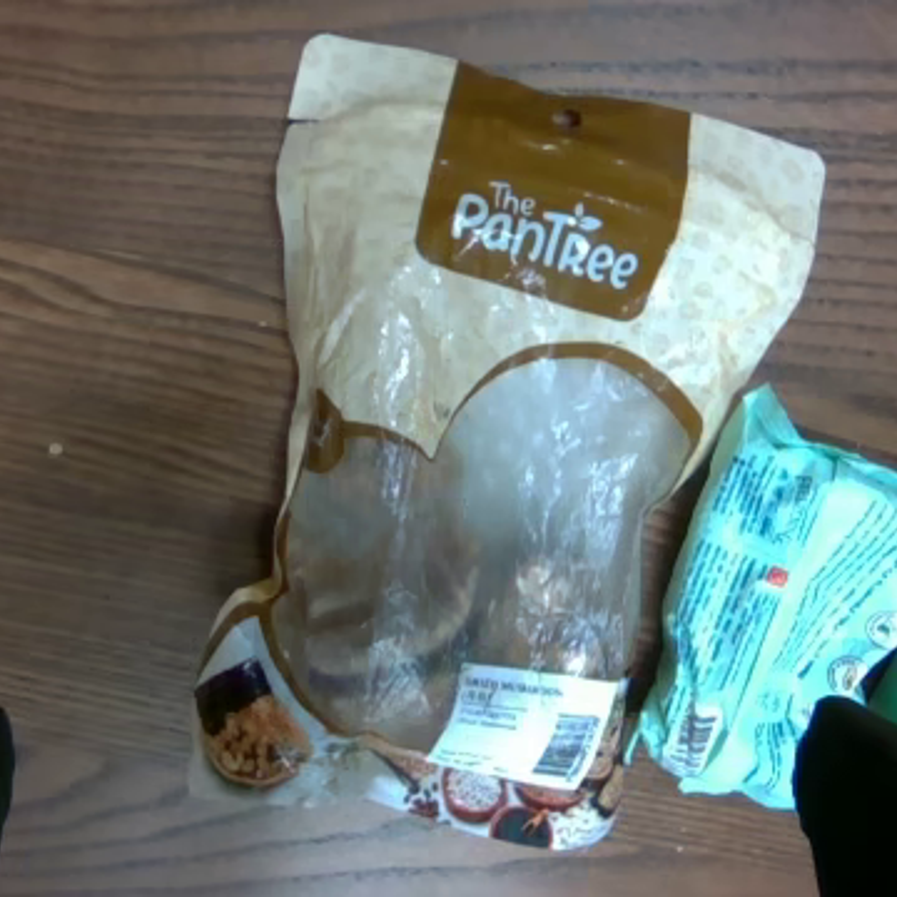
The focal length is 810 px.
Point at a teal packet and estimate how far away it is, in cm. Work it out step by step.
Pixel: (828, 544)
Edges: (699, 790), (866, 459)
Apparent span = sqrt((866 - 699)**2 + (790 - 459)**2) = 371 px
Physical span ~ 11.1 cm
Depth = focal length * physical span / apparent span = 810 * 11.1 / 371 = 24.2 cm
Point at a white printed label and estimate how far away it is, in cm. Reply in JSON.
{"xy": [529, 718], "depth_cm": 22.9}
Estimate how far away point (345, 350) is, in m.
0.214
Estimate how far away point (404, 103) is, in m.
0.222
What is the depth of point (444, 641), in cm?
22.2
